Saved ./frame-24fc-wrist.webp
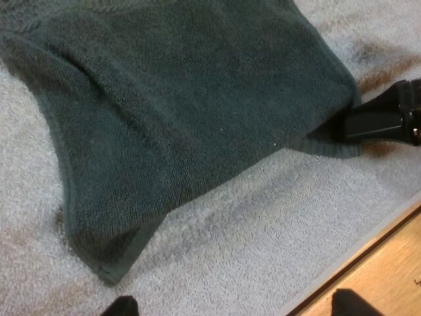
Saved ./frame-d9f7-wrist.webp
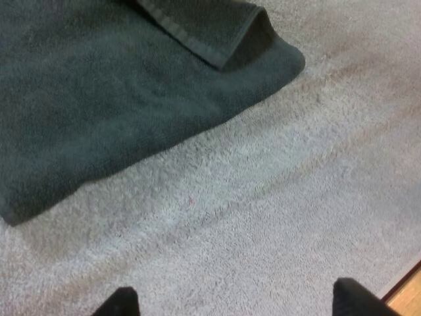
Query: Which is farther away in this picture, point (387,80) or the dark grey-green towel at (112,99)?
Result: point (387,80)
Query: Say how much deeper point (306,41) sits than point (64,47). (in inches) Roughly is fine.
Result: 3
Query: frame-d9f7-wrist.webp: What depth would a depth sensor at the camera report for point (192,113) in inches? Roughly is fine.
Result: 13
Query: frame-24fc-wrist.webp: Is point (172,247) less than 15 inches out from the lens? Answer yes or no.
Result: yes
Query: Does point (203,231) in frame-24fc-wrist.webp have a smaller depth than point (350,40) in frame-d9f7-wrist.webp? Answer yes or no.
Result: yes
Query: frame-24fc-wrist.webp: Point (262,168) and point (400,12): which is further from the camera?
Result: point (400,12)
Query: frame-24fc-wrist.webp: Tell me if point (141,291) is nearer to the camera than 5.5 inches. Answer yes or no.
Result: no
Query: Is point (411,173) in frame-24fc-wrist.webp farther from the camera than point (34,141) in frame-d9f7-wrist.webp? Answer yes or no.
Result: yes
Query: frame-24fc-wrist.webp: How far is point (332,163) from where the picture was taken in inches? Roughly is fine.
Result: 14
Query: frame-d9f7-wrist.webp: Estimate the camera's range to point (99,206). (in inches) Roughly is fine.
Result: 11
